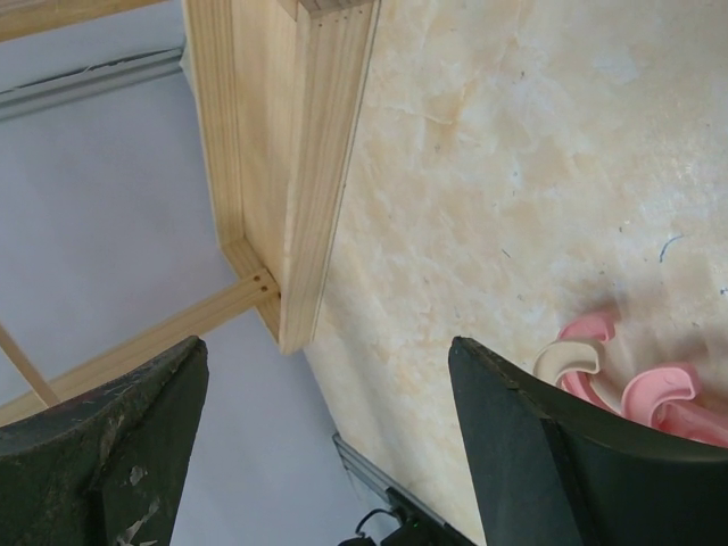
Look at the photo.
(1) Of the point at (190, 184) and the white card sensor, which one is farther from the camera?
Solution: Not in the image.
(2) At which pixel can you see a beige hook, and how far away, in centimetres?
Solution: (568, 362), 25.0 centimeters
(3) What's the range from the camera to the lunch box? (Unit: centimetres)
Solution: No lunch box in this image.
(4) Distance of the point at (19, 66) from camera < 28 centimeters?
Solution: No.
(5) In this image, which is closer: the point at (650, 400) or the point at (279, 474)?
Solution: point at (650, 400)
